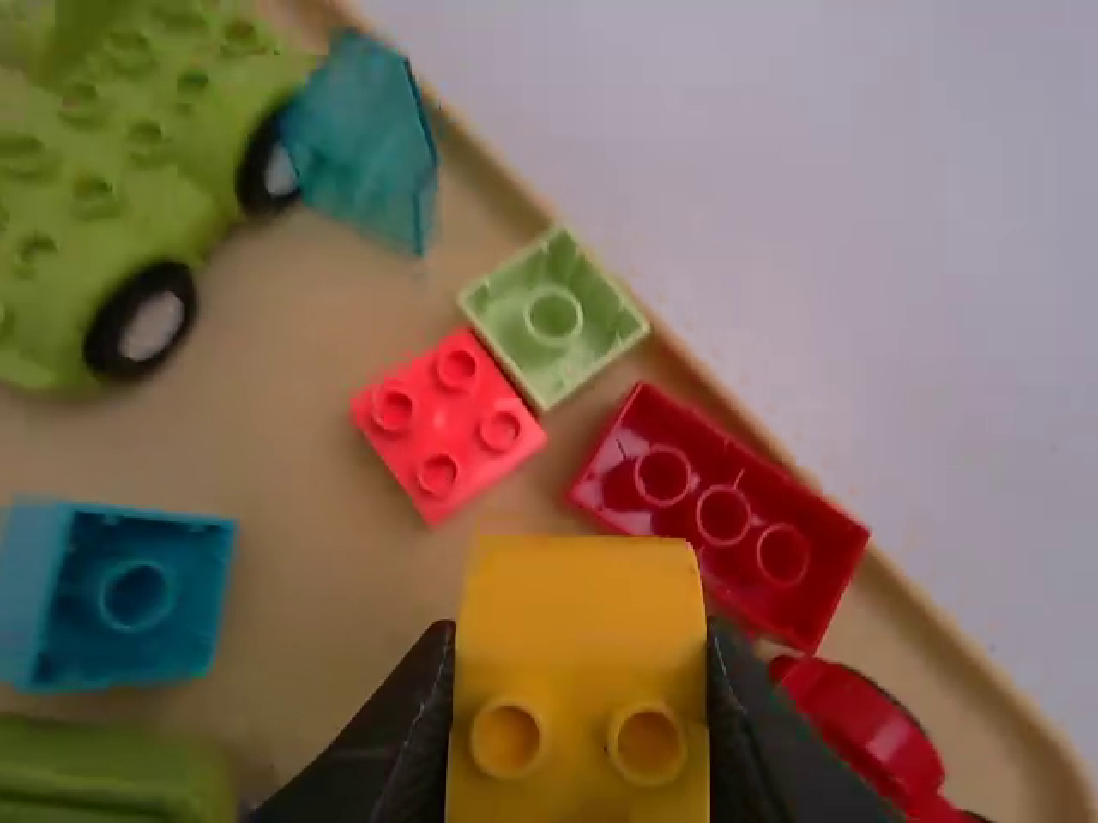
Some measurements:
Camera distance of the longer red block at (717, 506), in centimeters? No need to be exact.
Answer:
15 cm.
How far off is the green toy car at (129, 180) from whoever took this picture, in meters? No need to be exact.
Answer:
0.14 m.
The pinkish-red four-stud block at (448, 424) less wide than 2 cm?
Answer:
No.
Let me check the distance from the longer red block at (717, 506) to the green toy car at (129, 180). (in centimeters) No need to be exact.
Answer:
15 cm.
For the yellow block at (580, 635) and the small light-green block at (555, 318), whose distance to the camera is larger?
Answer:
The small light-green block.
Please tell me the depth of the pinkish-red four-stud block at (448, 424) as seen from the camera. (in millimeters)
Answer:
144 mm.
